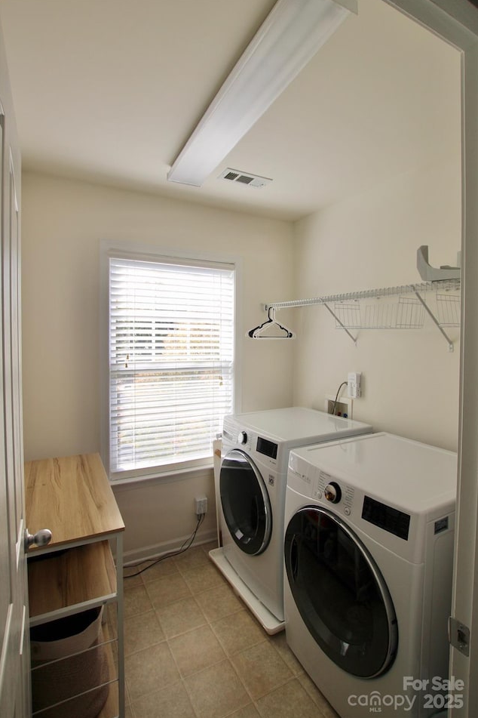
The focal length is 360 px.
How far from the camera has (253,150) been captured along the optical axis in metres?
1.78

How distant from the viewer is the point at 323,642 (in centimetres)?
142

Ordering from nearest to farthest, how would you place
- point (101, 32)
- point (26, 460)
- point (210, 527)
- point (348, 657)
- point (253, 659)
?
1. point (101, 32)
2. point (348, 657)
3. point (253, 659)
4. point (26, 460)
5. point (210, 527)

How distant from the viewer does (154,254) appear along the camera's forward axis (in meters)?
2.39

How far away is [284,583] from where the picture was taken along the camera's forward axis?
1.73m

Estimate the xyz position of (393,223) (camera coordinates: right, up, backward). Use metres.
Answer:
(0.89, 0.78, -2.05)

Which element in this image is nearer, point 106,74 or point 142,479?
point 106,74

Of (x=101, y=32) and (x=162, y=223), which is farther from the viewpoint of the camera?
(x=162, y=223)

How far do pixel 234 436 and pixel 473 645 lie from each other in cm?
162

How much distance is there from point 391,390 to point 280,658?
1470 millimetres

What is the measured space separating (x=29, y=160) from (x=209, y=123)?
1.09 m

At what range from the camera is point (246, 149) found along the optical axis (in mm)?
1767

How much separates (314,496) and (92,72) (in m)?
1.79

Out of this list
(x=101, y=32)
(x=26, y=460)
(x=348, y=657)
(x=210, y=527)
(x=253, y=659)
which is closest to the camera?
(x=101, y=32)

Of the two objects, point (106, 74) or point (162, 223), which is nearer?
point (106, 74)

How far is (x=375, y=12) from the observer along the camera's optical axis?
101 centimetres

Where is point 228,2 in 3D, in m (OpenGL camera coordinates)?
(-0.03, 0.99, -0.99)

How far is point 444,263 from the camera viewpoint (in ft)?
5.83

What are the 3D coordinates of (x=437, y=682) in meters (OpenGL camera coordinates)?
(0.64, -1.04, -1.15)

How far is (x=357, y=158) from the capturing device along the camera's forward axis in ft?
6.03

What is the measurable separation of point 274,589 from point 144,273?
2.01 m

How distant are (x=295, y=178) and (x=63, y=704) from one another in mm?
2701

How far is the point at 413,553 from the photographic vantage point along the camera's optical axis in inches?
42.5
